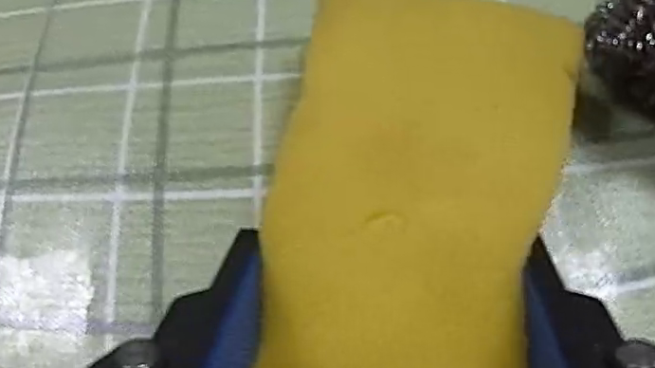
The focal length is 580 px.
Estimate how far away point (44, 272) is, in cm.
12.2
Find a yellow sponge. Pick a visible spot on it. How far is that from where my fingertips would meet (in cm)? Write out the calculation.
Where the fingertips would meet: at (379, 248), depth ~ 13.1 cm
Yellow sponge: at (425, 147), depth ~ 13.4 cm
Ahead = object depth - fingertip depth = 13.4 - 13.1 = 0.3 cm
Right of the fingertips ~ 1.0 cm
Down from the fingertips ~ -2.3 cm
Distance = sqrt(ahead**2 + right**2 + down**2) = sqrt(0.3**2 + 1.0**2 + (-2.3)**2) = 2.5 cm
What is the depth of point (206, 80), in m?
0.156
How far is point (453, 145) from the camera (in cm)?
13.3
